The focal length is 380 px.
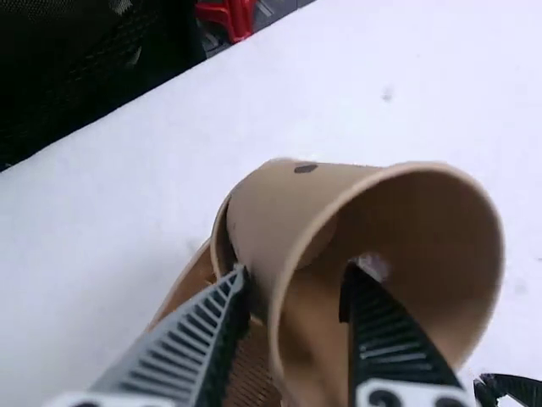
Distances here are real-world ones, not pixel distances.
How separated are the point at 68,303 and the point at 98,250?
48mm

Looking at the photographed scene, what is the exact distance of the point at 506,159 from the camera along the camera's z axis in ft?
1.100

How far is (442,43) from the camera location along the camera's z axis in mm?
372

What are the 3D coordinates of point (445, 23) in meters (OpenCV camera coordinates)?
(0.179, -0.172, 0.379)

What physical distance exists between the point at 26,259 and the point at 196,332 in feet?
0.973

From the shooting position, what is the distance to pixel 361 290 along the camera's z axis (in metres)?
0.115

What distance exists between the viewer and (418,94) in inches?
14.02

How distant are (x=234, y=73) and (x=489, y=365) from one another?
32.5 cm

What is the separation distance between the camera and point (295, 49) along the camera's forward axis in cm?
37.5

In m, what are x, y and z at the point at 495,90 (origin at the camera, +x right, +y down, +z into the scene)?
(0.214, -0.100, 0.355)

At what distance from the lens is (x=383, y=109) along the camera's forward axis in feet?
1.157

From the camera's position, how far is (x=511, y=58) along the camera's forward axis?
0.365 m

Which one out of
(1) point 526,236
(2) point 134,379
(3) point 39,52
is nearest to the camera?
(2) point 134,379

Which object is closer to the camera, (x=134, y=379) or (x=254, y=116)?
(x=134, y=379)

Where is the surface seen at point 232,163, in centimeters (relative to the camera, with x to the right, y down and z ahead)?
(-2.7, -3.2, 34.3)

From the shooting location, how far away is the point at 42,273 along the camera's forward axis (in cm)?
32.7

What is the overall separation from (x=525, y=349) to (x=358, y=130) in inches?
8.57

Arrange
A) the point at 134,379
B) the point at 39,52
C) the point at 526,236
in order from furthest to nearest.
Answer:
the point at 39,52 > the point at 526,236 > the point at 134,379

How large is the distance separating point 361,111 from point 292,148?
7.3cm

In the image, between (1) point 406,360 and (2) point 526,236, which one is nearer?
(1) point 406,360

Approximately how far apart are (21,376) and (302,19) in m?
0.401

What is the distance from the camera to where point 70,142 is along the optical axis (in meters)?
0.358

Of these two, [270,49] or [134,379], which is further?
[270,49]
